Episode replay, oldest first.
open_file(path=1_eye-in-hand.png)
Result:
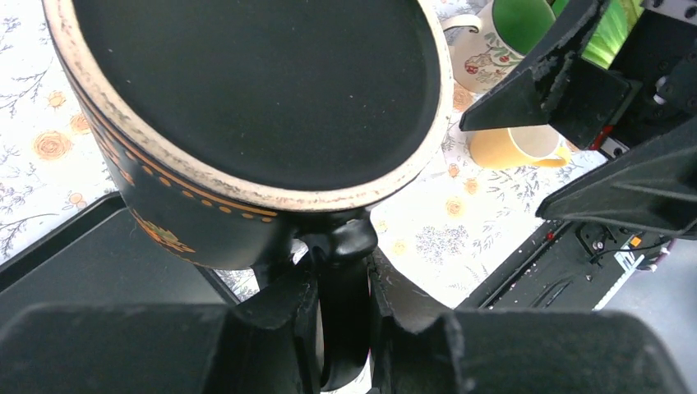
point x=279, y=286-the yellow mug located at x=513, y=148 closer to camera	point x=279, y=286
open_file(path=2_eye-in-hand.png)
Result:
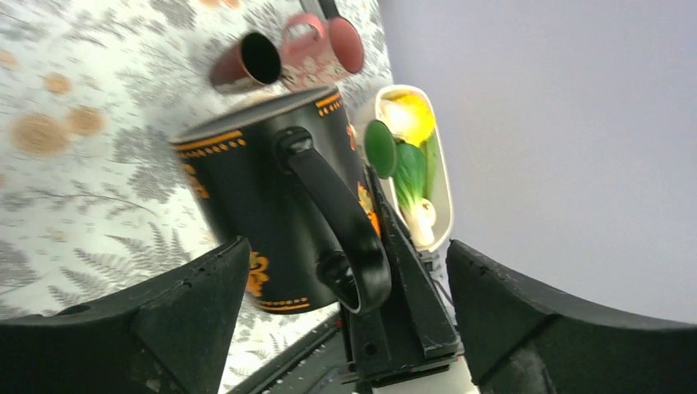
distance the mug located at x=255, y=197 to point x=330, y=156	44mm
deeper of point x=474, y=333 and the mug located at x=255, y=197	the mug located at x=255, y=197
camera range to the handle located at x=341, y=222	146mm
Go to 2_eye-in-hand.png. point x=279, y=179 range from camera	176mm
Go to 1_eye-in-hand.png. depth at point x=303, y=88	99mm
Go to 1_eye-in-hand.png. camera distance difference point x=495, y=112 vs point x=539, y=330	212mm
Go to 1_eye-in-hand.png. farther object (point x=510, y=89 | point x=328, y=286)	point x=510, y=89
